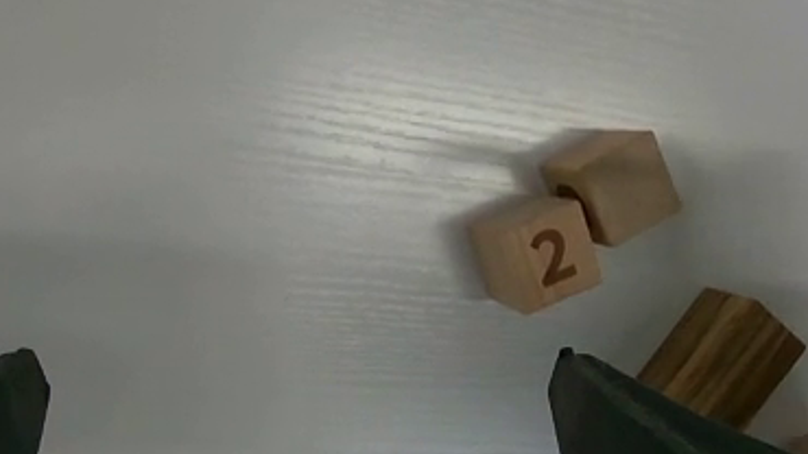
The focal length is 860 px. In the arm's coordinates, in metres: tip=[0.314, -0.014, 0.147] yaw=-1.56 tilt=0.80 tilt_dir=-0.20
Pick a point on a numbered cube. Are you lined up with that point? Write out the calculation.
Numbered cube: at (533, 249)
Where the gripper would land if it went straight down: (221, 281)
Error right in the picture ~ 0.099 m
Error up in the picture ~ 0.011 m
Picture right, in the arm's axes = (cos(yaw), sin(yaw)) = (cos(-1.56), sin(-1.56)) = (0.011, -1.000)
Picture up, in the arm's axes = (-sin(yaw), cos(yaw)) = (1.000, 0.011)
Move = error right * picture right + error up * picture up = 0.099 * (0.011, -1.000) + 0.011 * (1.000, 0.011) = (0.012, -0.099) m
Target = tip + move = (0.314, -0.014) + (0.012, -0.099) = (0.326, -0.113) m
Length of the move = sqrt(0.012**2 + (-0.099)**2) = 0.100 m
Lined up (within 0.02 m)? 0.100 >= 0.02, so no
